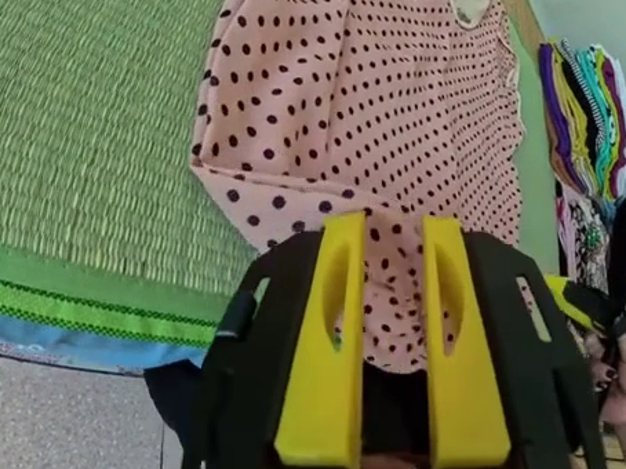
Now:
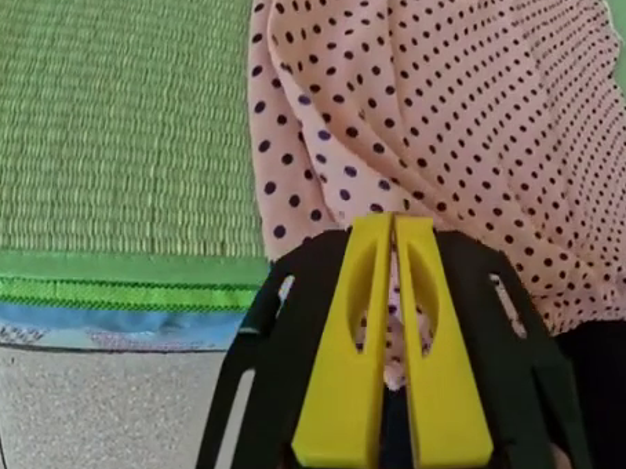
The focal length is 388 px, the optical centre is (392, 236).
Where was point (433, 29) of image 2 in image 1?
[373, 82]
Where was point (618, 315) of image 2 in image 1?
hidden
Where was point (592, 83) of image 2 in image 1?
[493, 163]
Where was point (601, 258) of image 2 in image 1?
hidden
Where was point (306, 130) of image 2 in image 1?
moved
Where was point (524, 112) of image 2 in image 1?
[434, 179]
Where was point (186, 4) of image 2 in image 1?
[158, 0]
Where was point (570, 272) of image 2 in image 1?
hidden
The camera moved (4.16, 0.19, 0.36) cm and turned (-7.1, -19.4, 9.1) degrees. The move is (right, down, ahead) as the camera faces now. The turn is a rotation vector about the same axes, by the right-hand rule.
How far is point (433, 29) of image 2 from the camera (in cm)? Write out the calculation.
Same point in image 1: (373, 82)
Lens distortion: too large to triangulate
Depth ~ 38.3 cm
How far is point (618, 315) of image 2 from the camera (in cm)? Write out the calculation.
Same point in image 1: hidden, so can't triangulate
Depth ~ 51.9 cm
